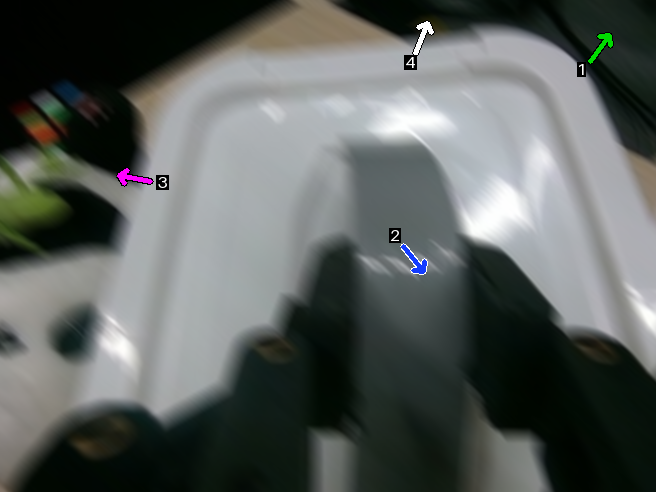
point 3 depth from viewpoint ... 0.3 m.
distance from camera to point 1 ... 1.5 m.
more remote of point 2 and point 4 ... Point 4.
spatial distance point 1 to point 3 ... 1.8 m.
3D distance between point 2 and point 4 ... 1.8 m.
